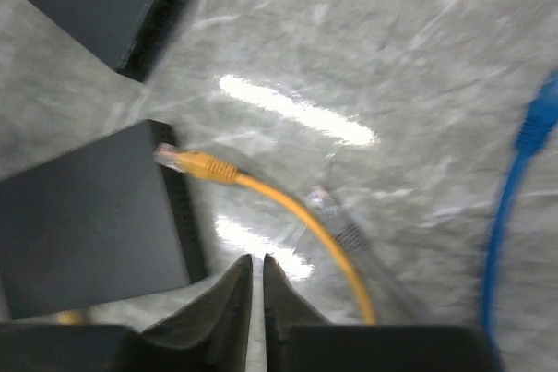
[request] If I flick the yellow plug sideways toward whichever left-or-right border of the image is farthest, does it go right or left?
1. left
2. right
[reply] 2
[request] If the yellow plug and the switch were both pushed leftward across the camera's view, which of the switch or the yellow plug would be in the lead?
1. the yellow plug
2. the switch
[reply] 2
[request] If this photo were printed on thin paper and viewed from the printed side, on which side would the switch be: right or left?
1. right
2. left
[reply] 2
